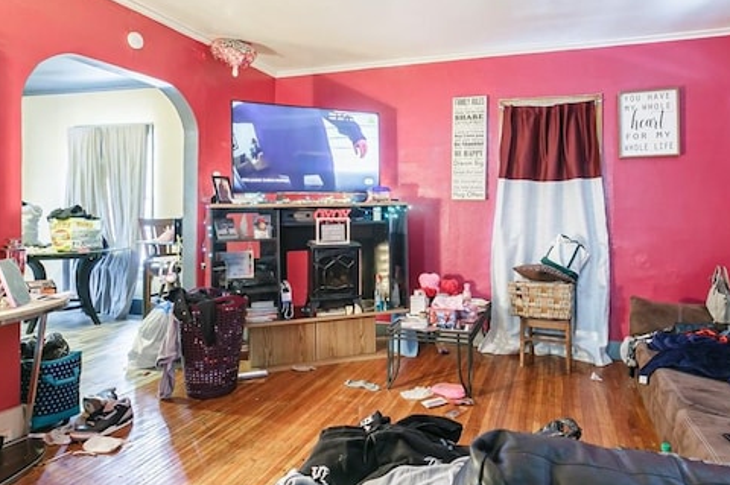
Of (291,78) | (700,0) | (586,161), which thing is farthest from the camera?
(291,78)

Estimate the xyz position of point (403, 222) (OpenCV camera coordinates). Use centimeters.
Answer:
(36, -18, 379)

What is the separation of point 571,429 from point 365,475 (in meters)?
0.61

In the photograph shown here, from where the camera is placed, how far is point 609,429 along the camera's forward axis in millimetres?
2342

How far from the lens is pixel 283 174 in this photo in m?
3.74

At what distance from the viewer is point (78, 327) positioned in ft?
15.8

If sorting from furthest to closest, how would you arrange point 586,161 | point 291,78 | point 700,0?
point 291,78 → point 586,161 → point 700,0

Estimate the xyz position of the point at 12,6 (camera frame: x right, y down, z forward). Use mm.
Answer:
(-1803, -1227, 2384)

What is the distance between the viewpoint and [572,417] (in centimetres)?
251

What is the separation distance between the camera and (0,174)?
2408 millimetres

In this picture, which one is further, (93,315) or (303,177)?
(93,315)

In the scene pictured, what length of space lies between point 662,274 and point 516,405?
1.71 metres

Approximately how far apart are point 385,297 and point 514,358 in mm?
1181

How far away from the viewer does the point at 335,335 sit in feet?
11.9

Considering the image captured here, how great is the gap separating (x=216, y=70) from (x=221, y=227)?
135 cm

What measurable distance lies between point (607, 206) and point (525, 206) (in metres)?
0.66

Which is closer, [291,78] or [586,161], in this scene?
[586,161]

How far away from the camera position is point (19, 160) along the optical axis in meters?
2.50

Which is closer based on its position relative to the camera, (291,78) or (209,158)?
(209,158)

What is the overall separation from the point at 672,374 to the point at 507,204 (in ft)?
6.12

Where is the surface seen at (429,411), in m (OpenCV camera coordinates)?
(0.40, 1.02, 2.66)

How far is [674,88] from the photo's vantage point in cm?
308

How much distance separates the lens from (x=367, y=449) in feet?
4.39
